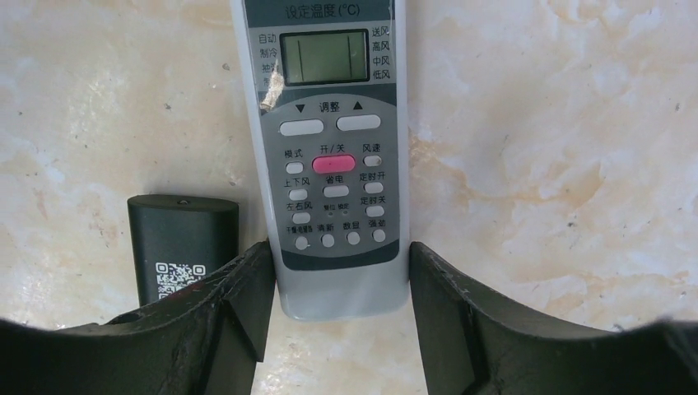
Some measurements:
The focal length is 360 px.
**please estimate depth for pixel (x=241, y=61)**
11.2 centimetres.

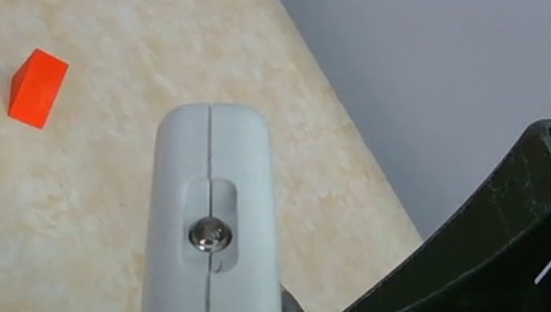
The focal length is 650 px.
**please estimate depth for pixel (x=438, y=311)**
16.8 centimetres.

